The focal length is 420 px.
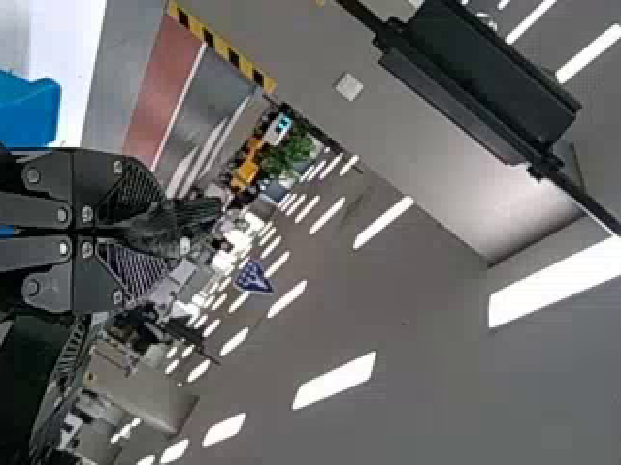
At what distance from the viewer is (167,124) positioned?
411.7 centimetres

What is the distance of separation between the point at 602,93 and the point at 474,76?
7.427 ft

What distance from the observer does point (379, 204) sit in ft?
19.437

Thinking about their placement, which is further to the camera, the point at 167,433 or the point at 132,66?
the point at 167,433

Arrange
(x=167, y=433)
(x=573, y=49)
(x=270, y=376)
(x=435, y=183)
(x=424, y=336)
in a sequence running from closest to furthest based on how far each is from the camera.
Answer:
(x=435, y=183) < (x=424, y=336) < (x=573, y=49) < (x=270, y=376) < (x=167, y=433)

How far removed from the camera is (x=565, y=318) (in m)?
2.085

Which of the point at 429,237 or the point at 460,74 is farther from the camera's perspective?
the point at 429,237

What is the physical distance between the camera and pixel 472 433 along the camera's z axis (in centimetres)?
212.4

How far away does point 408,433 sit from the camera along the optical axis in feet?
8.305

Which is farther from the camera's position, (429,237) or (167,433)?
(167,433)

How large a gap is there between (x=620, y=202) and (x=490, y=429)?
1.407 m

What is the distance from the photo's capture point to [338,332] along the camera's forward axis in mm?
4385

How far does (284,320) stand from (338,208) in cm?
237.8

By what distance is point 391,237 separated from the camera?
485.4 centimetres

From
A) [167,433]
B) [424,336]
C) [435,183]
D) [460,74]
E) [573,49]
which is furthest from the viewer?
[167,433]

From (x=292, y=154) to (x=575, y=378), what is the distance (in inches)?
350.19

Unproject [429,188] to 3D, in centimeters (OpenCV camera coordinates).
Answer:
(76.1, -28.0, 270.2)

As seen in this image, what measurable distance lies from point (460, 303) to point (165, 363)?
826.3 centimetres

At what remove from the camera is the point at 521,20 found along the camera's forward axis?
18.920ft

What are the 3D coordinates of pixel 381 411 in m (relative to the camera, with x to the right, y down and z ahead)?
(0.484, 1.235, 2.891)

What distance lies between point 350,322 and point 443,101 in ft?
9.810

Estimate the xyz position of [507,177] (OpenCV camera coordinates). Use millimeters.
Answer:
(1154, -326, 2482)

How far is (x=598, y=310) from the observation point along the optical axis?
196.3 centimetres
